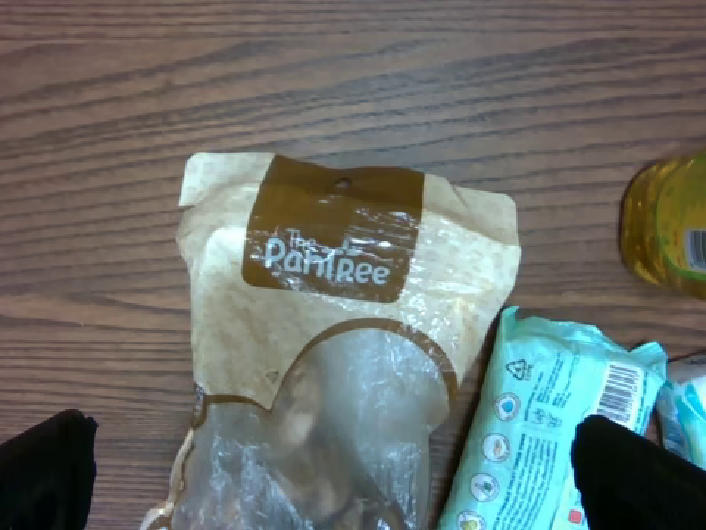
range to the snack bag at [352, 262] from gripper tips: 11.2 centimeters.
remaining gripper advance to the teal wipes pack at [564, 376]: 10.1 centimeters.
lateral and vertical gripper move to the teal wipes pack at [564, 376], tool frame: Right: 9.7 centimeters; down: 6.3 centimeters.
